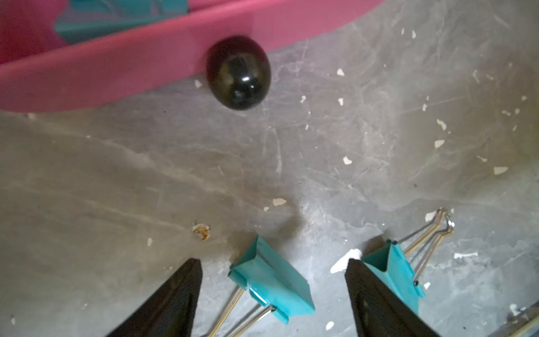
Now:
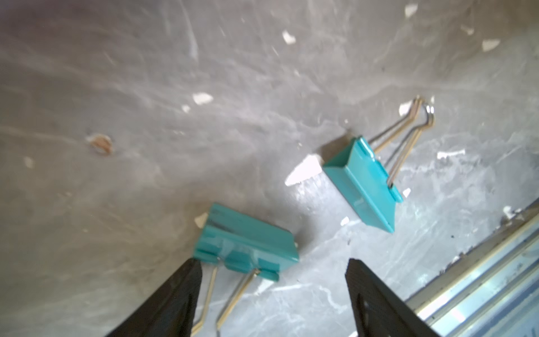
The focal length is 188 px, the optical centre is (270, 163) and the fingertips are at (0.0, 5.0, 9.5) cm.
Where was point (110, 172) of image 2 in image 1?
[204, 252]
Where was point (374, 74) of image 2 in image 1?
[408, 189]
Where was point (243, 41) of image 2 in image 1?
[315, 162]
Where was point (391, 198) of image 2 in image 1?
[415, 293]
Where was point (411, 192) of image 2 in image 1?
[431, 285]
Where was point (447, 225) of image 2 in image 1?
[460, 318]
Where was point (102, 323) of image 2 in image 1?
out of view
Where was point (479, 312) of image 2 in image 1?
out of view
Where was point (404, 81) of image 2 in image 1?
[431, 195]
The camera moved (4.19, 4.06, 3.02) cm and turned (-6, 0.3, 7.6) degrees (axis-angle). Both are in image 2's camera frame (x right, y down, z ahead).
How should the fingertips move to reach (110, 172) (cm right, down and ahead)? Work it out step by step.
In image 1: (204, 252)
Lens distortion: small
Corrected for the turn = (204, 252) rotated by (6, -0.3, -7.6) degrees = (216, 237)
Shift in x = 216 - 110 = 106 px
Pixels from centre = 216 - 270 = -54 px
Depth = (focal length * move right - pixels from centre * move ahead) / shift = (188 * 4.19 - (-54) * 3.02) / 106 = (787.72 - (-163.08)) / 106 = 950.8 / 106 = 9.0 cm
Right of the camera = (x - centre x) * depth / focal length = (110 - 270) * 9.0 / 188 = -7.7 cm
Down from the camera = (y - centre y) * depth / focal length = (172 - 163) * 9.0 / 188 = 0.4 cm
From the fingertips = (right, down, depth) - fingertips = (-7.7, 0.4, 9.0) - (0.0, 5.0, 9.5) = (-7.7, -4.6, -0.5) cm
Between the fingers? no
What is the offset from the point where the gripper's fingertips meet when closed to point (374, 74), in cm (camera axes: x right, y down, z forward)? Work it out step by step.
In image 1: (408, 189)
Lens distortion: small, but non-square pixels can throw off triangulation
Estimated depth ≈ 11.5 cm
Right of the camera ≈ 6.4 cm
Down from the camera ≈ -5.1 cm
From the fingertips = (right, down, depth) - fingertips = (6.4, -5.1, 11.5) - (0.0, 5.0, 9.5) = (6.4, -10.1, 2.0) cm
Between the fingers? no
